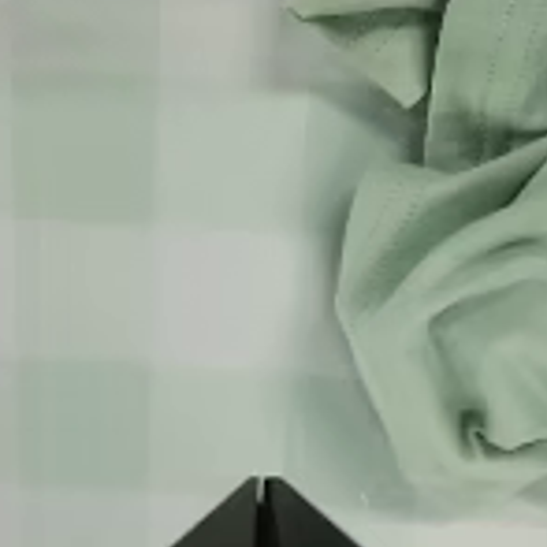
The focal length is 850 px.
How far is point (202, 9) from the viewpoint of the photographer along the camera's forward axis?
237 millimetres

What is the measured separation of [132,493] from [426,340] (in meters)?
0.102

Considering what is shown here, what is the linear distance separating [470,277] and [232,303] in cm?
6.9

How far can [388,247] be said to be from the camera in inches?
9.59

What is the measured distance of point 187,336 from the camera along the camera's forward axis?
9.97 inches

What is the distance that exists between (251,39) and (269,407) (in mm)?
106

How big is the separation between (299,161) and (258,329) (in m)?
0.050

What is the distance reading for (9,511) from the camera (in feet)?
0.868

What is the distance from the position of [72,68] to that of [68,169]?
2.8cm

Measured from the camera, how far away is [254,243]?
9.76 inches

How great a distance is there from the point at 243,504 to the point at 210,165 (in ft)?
0.351

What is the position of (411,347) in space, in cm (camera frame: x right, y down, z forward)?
(4.0, 2.2, 24.7)

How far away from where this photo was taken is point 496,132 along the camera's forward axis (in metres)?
0.240

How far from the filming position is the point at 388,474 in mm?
259

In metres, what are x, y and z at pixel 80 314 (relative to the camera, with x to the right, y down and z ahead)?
(-0.058, 0.012, 0.253)

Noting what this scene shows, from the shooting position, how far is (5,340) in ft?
0.837

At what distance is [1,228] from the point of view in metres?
0.250

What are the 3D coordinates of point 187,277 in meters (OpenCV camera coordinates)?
(-0.025, 0.001, 0.250)
